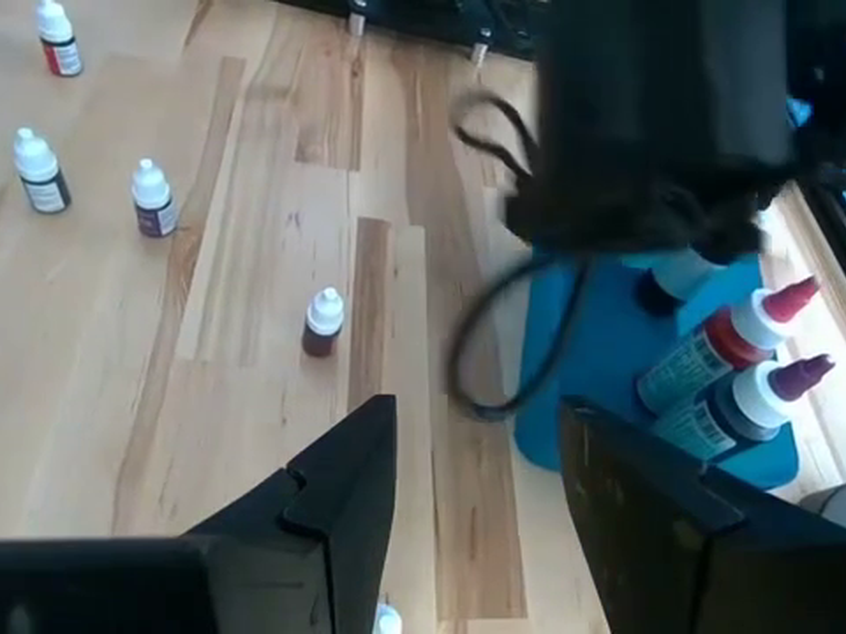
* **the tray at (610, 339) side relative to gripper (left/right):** Right
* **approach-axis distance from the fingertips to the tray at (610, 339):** 24 cm
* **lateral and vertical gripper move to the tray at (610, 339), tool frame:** 10 cm right; 8 cm down
